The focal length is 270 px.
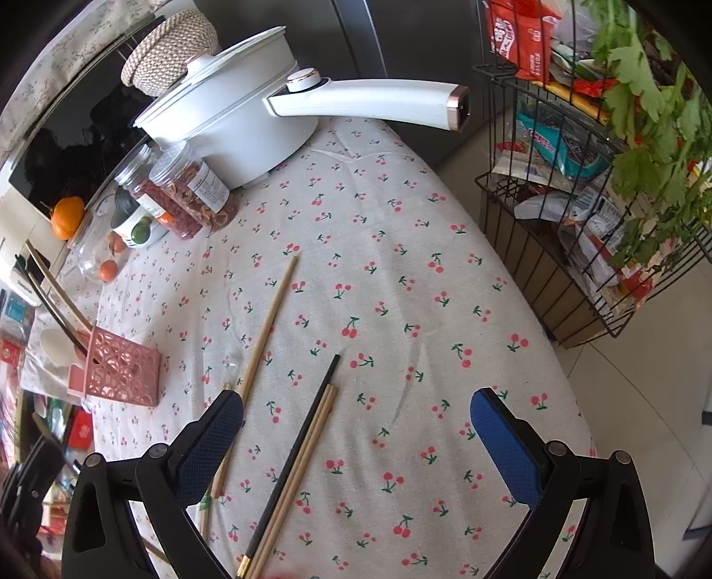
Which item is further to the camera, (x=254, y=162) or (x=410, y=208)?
(x=254, y=162)

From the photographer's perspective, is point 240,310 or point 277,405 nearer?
point 277,405

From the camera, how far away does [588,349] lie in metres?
0.406

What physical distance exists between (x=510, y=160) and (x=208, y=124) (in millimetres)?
369

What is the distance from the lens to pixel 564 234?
260 millimetres

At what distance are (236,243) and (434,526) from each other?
1.074 feet

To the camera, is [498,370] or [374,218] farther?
[374,218]

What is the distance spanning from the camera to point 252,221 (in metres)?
0.293

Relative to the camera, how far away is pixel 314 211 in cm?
27.2

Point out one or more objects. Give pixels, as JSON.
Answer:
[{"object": "black wire rack", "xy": [579, 201]}, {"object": "holder", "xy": [120, 370]}]

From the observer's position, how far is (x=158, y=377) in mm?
250

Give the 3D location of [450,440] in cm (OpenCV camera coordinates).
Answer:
(6.0, 8.3, 16.0)

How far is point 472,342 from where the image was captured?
180 mm

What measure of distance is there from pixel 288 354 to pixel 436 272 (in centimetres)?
13.7

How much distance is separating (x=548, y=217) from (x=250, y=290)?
35.5cm

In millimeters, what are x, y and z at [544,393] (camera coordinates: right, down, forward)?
(127, 55, 150)

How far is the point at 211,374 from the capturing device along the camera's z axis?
0.759 ft

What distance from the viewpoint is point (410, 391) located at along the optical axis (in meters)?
0.181
